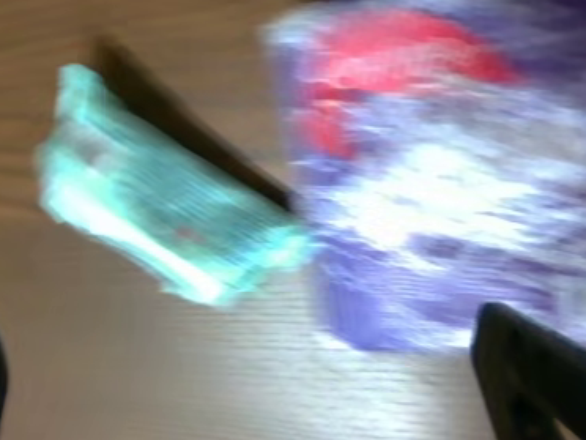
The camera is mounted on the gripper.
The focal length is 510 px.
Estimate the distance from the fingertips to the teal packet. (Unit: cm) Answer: 13.4
